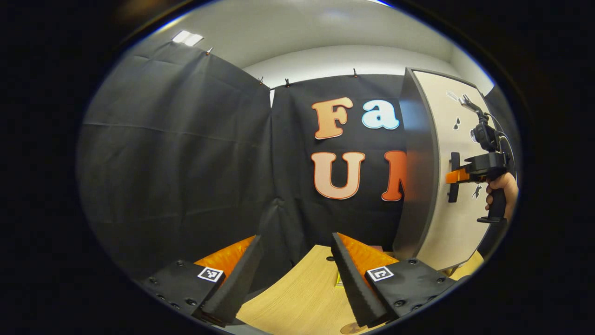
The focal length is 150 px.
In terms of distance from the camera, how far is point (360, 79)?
0.779 m

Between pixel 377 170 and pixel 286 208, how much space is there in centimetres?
60.8

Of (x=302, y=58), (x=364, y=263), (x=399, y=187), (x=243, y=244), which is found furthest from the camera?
(x=302, y=58)

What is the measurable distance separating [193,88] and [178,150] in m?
0.341

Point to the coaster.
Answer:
(349, 329)

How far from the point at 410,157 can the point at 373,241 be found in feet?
1.934

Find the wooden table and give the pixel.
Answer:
[297,298]

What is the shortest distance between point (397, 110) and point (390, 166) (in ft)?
1.271

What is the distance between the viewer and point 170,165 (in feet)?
1.402

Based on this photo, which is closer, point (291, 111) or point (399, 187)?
point (399, 187)

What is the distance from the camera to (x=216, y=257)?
8.5 centimetres

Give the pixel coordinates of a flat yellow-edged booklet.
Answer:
[338,280]

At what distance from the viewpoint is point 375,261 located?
0.079 m

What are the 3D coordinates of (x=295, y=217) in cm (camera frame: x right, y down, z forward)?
(-0.8, 34.9, 92.9)

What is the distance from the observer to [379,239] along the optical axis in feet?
2.230

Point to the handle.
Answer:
(454, 160)

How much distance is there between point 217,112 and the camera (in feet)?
2.028

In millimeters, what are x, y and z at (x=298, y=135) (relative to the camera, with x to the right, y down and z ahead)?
(13, -255, 937)

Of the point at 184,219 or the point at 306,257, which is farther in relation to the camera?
the point at 306,257

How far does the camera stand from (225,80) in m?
0.624

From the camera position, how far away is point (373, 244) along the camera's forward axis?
0.699m
